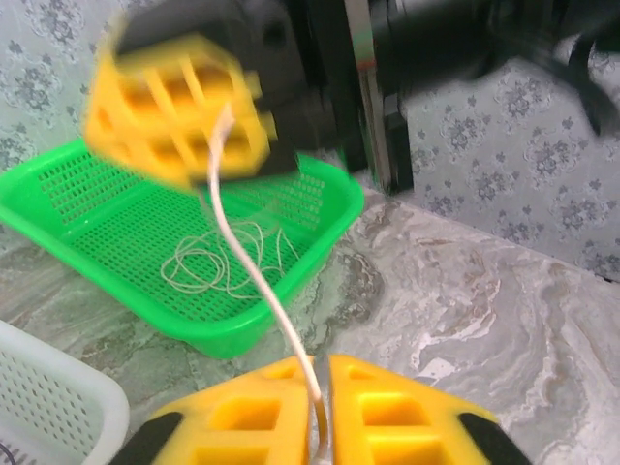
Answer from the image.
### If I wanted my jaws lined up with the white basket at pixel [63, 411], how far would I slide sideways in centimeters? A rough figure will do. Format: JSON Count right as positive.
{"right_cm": -18}

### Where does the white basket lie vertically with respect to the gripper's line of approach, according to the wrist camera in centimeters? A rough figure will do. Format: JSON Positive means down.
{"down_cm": 16}

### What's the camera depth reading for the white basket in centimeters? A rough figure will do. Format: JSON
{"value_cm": 27}

